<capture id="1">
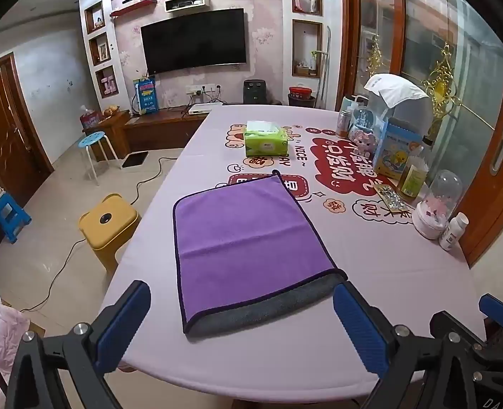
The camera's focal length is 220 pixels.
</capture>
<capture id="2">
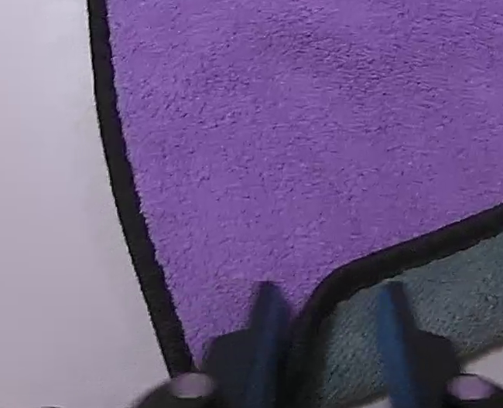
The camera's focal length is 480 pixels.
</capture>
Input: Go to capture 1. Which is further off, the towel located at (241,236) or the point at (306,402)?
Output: The towel located at (241,236) is the farther one.
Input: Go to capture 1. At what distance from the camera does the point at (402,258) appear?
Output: Approximately 39.6 centimeters.
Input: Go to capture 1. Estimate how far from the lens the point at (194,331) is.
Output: The point at (194,331) sits about 29.8 centimeters away.
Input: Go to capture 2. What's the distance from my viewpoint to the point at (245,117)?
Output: 13.8 centimeters.
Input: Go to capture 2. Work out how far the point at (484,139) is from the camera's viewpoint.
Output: The camera is 13.3 centimeters from the point at (484,139).
